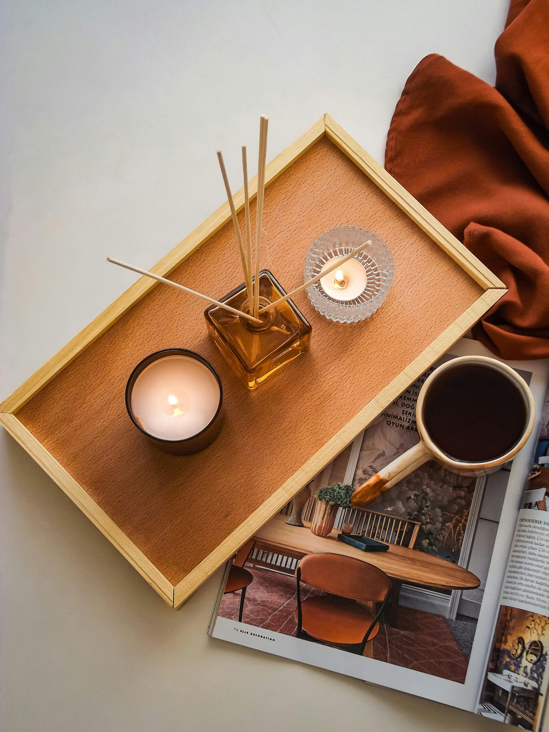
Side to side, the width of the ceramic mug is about 3.2 inches.
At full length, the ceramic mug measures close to 6.9 inches.
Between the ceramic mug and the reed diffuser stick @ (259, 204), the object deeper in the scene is the ceramic mug.
